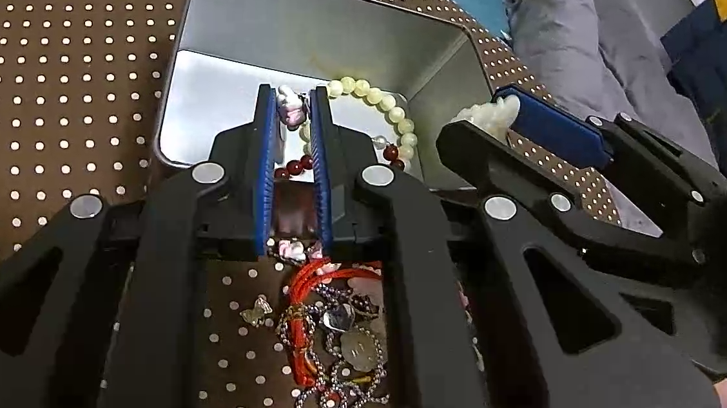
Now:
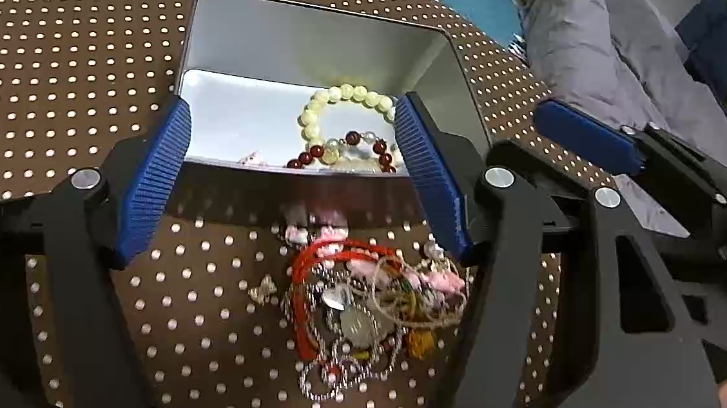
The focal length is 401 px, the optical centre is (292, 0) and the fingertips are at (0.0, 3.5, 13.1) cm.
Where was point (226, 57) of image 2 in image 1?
[223, 38]
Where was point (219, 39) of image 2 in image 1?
[218, 17]
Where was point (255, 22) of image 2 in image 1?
[259, 2]
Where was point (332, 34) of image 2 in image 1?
[339, 20]
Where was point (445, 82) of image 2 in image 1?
[460, 82]
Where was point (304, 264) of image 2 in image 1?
[303, 282]
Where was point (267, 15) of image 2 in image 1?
out of view
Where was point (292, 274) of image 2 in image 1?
[289, 293]
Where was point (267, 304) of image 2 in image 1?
[261, 327]
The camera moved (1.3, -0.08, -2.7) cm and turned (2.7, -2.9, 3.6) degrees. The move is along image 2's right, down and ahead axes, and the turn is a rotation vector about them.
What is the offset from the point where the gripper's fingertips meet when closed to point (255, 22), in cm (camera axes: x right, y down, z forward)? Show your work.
Match in image 1: (259, 2)
Lens distortion: small
Corrected for the turn = (259, 2) rotated by (-2.7, 2.9, -3.6) degrees = (280, 22)
Disparity in x = 280 - 255 = 25 px
Pixels from centre = 280 - 292 = -12 px
Depth = (focal length · move right - pixels from centre · move ahead) / disparity = (401 · 1.3 - (-12) · (-2.7)) / 25 = (521.3 - 32.4) / 25 = 488.9 / 25 = 19.6 cm
Right of the camera = (x - centre x) · depth / focal length = (255 - 292) · 19.6 / 401 = -1.8 cm
Down from the camera = (y - centre y) · depth / focal length = (22 - 0) · 19.6 / 401 = 1.1 cm
From the fingertips = (right, down, depth) - fingertips = (-1.8, 1.1, 19.6) - (0.0, 3.5, 13.1) = (-1.8, -2.4, 6.5) cm
Is that point where the fingertips would close? no
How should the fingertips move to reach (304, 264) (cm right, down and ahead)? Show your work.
Match in image 1: (303, 282)
Lens distortion: too large to triangulate
Depth ≈ 15.2 cm
Right of the camera ≈ 0.5 cm
Down from the camera ≈ 11.9 cm
From the fingertips = (right, down, depth) - fingertips = (0.5, 11.9, 15.2) - (0.0, 3.5, 13.1) = (0.5, 8.4, 2.1) cm
Is that point where the fingertips would close? no
